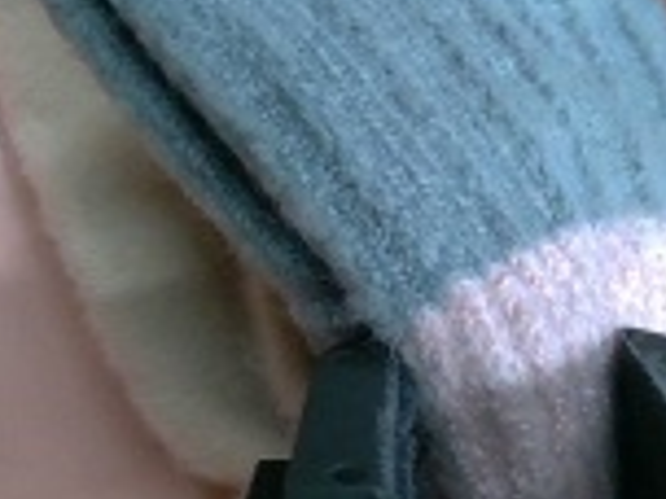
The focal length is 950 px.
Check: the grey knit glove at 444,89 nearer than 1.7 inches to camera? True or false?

false

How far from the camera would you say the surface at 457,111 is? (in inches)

4.0 inches

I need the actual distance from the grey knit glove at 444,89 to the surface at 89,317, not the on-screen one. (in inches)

3.5 inches

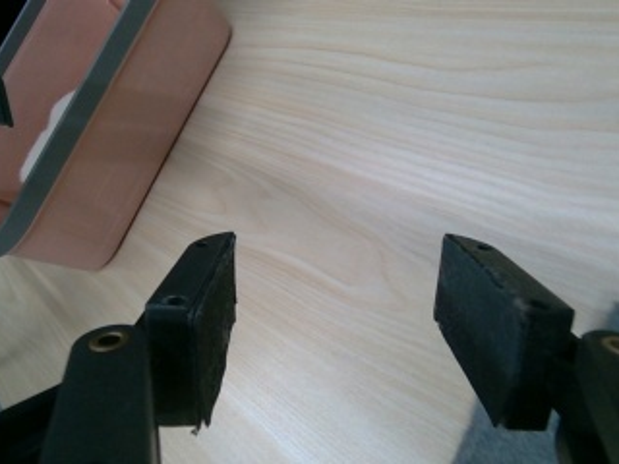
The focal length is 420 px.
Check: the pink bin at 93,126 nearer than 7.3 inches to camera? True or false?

false

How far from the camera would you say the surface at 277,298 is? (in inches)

9.8 inches

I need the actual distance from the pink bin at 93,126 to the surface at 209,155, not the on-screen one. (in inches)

3.3 inches

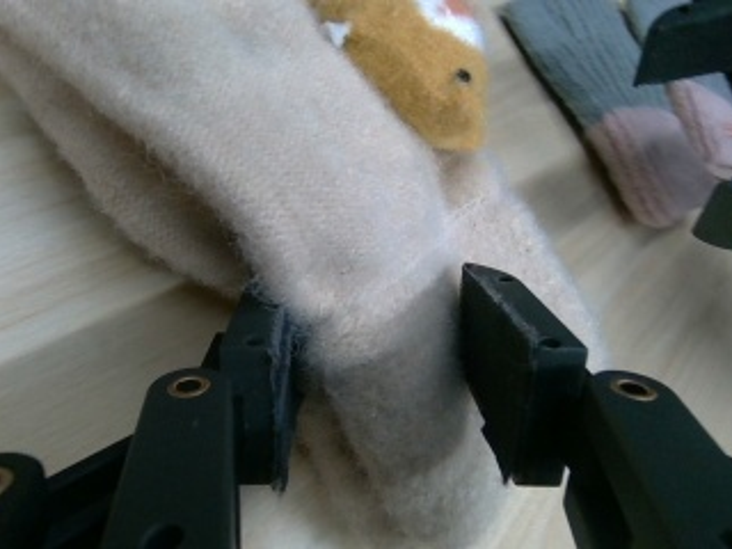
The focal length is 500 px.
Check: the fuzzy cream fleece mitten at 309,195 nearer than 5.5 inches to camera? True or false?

true

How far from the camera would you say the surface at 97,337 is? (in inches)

3.6 inches

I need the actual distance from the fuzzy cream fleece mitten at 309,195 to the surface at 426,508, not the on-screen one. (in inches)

2.2 inches

